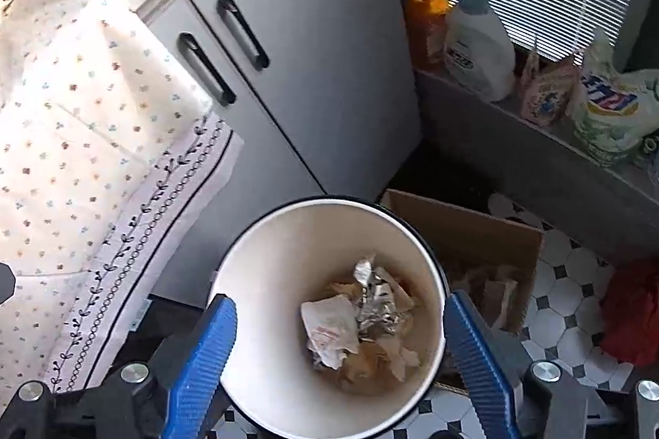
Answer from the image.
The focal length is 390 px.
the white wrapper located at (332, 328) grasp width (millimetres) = 69
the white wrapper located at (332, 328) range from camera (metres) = 0.513
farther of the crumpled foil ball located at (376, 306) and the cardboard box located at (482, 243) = cardboard box
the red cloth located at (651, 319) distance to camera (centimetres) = 60.5
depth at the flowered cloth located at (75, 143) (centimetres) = 30.2
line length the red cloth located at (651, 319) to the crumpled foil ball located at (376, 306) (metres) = 0.653
